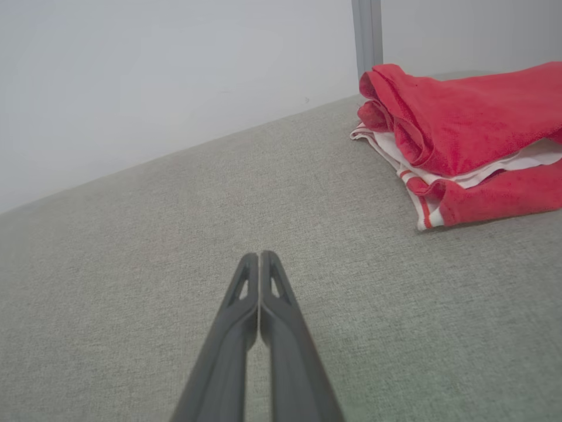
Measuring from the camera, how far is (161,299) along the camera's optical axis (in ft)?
0.67

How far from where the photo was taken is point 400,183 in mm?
241

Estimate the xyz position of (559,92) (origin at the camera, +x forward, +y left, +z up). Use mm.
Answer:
(223, -207, 88)

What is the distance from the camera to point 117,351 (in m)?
0.18

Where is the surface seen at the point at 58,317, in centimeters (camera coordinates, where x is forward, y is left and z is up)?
(21.5, 18.2, -8.8)

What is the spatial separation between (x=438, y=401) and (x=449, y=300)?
51mm

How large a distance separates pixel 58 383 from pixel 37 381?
20mm

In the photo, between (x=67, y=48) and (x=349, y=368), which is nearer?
(x=349, y=368)

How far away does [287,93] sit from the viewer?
588 millimetres

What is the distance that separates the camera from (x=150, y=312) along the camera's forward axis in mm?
199

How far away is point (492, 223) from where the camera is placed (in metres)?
0.19

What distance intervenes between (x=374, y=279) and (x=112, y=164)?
2.028 feet

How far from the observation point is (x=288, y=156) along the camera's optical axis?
31.5cm

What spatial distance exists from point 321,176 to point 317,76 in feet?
1.27

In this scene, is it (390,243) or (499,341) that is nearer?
(499,341)

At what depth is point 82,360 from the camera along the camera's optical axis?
0.18 m

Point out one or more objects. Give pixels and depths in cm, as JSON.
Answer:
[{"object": "bar", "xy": [368, 35], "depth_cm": 55.7}, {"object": "garment", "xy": [487, 135], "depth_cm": 21.0}]

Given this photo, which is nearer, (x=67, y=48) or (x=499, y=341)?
(x=499, y=341)
